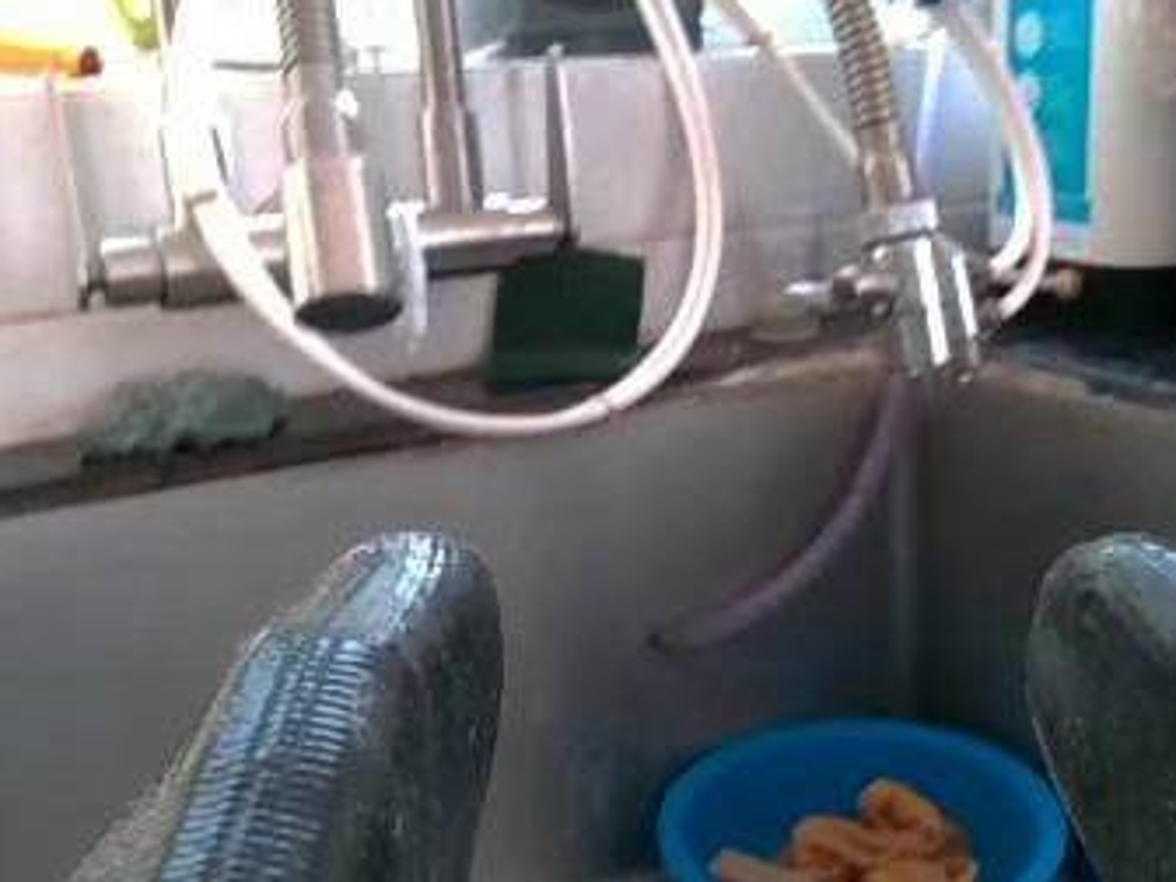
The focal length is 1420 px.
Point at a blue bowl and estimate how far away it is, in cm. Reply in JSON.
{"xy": [761, 782], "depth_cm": 61.7}
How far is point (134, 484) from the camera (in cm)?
48.6
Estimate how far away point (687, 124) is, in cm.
62.5
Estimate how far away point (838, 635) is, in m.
0.650
